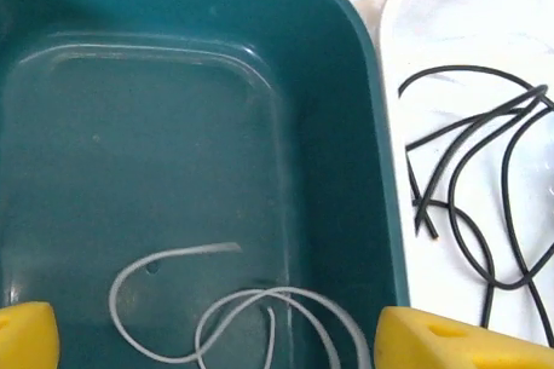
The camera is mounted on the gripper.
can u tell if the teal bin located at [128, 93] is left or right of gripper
Left, as far as I can tell.

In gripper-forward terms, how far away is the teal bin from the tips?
It's 0.145m.

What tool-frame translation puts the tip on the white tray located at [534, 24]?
Shift 0.171m to the right, 0.024m up and 0.191m forward.

